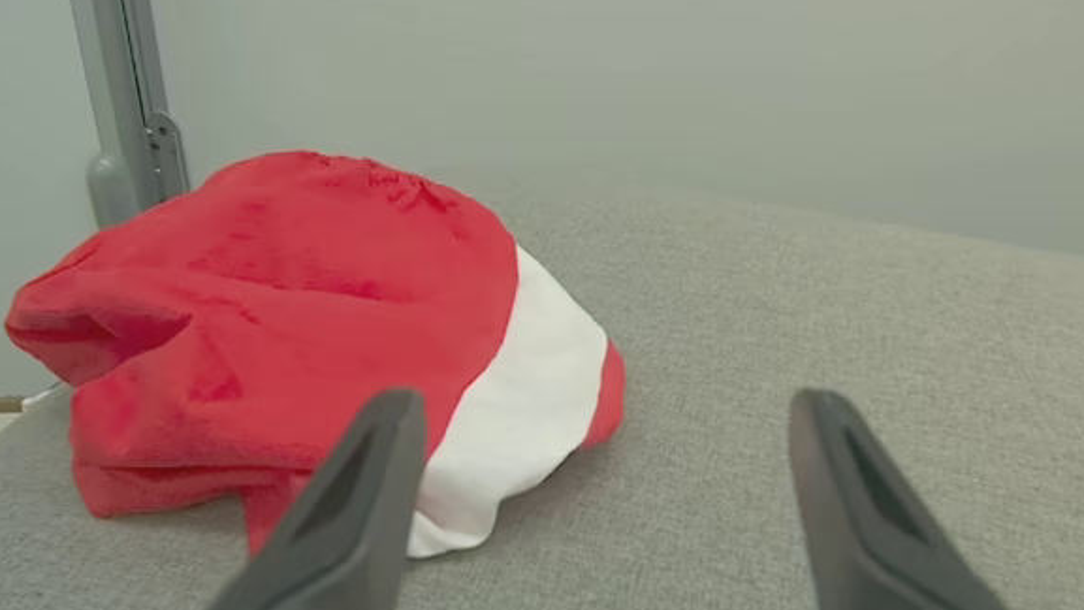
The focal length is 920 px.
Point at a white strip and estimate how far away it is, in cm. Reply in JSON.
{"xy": [520, 422], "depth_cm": 26.4}
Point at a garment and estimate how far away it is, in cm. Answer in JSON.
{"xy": [362, 262], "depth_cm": 33.9}
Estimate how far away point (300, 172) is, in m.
0.375
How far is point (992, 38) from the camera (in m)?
0.680
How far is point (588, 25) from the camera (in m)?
0.752
